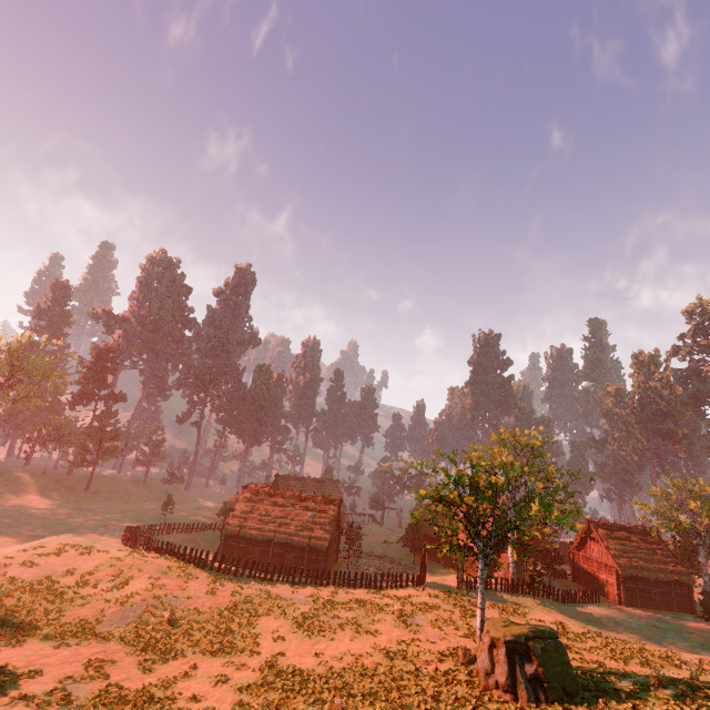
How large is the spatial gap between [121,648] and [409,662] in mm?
14512

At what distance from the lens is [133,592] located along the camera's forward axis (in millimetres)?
22469

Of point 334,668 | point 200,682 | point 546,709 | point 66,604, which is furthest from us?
point 66,604

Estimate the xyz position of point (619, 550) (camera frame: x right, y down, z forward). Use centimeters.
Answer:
(3060, 2265, 4106)

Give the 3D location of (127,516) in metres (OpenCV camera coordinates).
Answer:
(-32.23, 22.82, 50.19)

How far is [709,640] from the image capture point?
102ft

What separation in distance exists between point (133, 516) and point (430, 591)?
141ft

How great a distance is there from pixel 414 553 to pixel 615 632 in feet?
74.3

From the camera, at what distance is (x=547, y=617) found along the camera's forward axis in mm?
29031

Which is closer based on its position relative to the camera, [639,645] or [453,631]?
[453,631]

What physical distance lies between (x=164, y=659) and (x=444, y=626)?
1690 cm

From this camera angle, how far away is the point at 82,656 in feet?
54.5

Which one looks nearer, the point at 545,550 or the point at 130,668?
the point at 130,668

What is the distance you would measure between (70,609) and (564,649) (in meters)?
25.6

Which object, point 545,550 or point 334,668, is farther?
point 545,550

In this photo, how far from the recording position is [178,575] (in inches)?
1021

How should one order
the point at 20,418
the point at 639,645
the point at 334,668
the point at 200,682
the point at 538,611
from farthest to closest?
the point at 20,418 → the point at 538,611 → the point at 639,645 → the point at 334,668 → the point at 200,682

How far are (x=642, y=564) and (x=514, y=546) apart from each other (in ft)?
123

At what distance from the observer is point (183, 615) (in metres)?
21.8

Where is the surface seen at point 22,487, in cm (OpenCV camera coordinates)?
(-5037, 2010, 5381)

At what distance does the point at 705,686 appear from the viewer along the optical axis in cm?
1353

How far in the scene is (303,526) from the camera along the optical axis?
1592 inches

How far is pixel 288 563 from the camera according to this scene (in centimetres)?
3881
